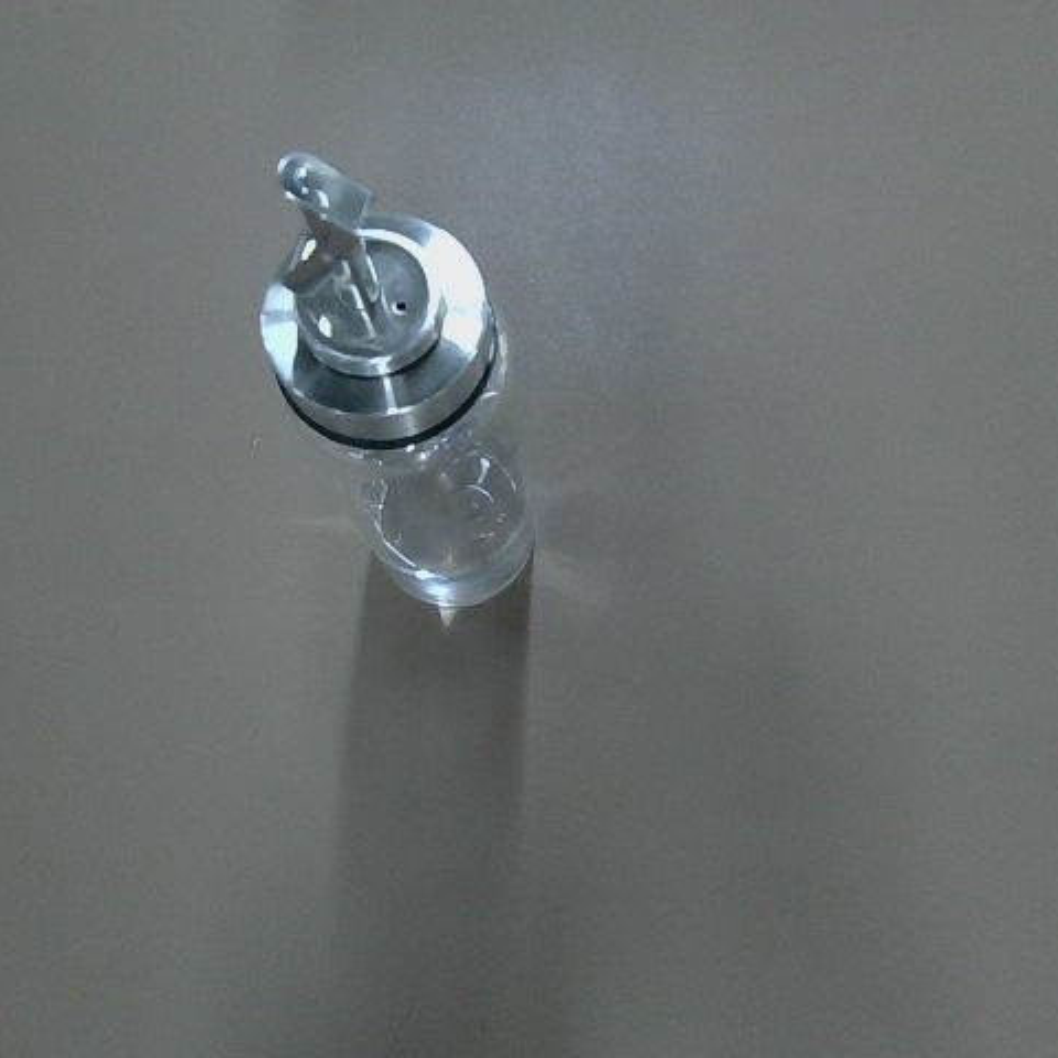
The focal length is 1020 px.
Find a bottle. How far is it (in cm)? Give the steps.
Location: (382, 340)
Opposite edges: (295, 412), (500, 335)
Apparent span = sqrt((500 - 295)^2 + (412 - 335)^2) = 219 px
Physical span ≈ 5.0 cm
Distance from the camera = focal length * physical span / apparent span = 1020 * 5.0 / 219 = 23.3 cm
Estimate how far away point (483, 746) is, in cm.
36.2
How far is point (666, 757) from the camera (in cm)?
35.7
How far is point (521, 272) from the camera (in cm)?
41.3
